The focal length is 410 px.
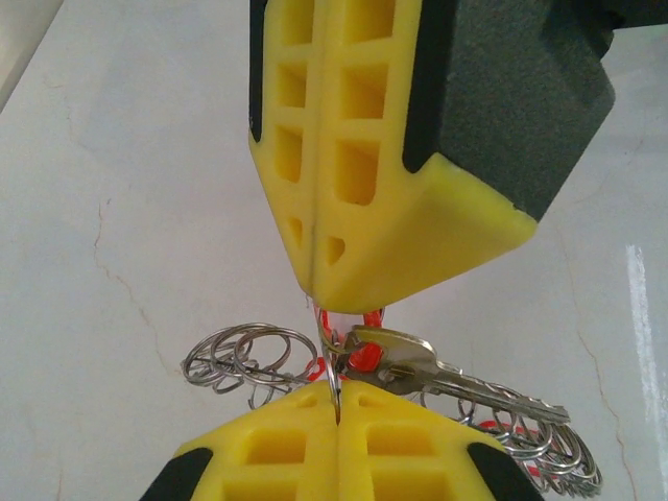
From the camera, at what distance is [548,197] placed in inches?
2.94

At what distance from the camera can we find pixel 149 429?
285 millimetres

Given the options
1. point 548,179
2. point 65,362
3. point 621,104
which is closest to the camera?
point 548,179

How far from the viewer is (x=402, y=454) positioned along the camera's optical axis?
0.236ft

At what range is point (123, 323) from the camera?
1.077 feet

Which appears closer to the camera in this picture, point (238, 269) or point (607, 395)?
point (607, 395)

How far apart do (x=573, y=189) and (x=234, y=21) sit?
396mm

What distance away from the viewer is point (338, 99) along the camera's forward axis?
0.223ft

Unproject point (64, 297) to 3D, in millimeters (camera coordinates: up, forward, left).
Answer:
(-42, 356, 237)

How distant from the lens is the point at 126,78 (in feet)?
1.54

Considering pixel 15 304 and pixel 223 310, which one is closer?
pixel 223 310

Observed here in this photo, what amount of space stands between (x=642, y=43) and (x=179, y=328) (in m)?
0.41

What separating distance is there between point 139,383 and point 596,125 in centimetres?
32.2

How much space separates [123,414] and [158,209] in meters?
0.17

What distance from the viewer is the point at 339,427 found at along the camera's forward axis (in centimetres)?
7.0

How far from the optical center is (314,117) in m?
0.07

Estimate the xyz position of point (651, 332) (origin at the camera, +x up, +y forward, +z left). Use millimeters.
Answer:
(-46, 229, -179)

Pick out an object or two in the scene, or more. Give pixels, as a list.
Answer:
- silver key (438,374)
